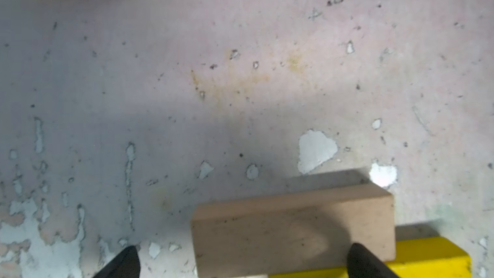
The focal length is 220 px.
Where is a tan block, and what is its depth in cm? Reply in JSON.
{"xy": [289, 229], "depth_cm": 9.7}
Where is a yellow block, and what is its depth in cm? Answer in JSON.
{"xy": [427, 263], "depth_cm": 9.7}
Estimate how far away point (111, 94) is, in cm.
9.9
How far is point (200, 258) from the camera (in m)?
0.098
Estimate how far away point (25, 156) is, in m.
0.103
